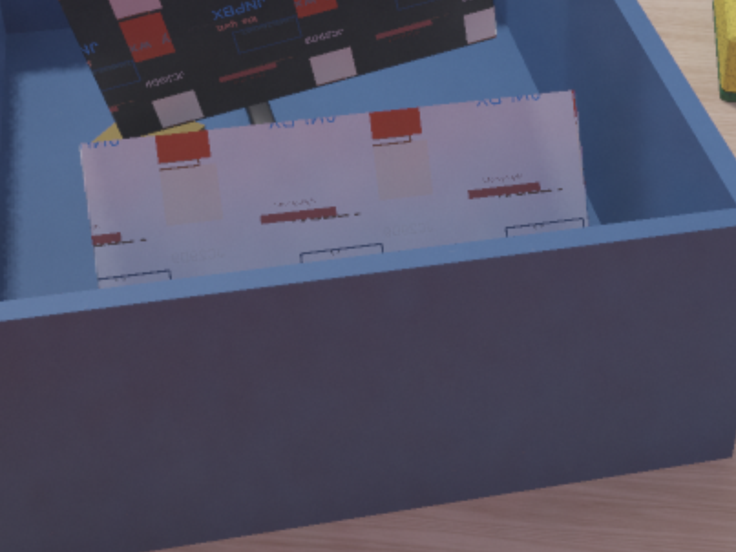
nearer item, pixel 240,432 vs pixel 15,6: pixel 240,432
the box at pixel 333,187 / pixel 15,6 distance (cm): 31.7
estimated 3D distance, pixel 397,265 to pixel 212,474 (cm): 10.9
the box at pixel 333,187 range from camera (cm): 60.2
d(pixel 336,41, pixel 488,79) (cm): 19.3
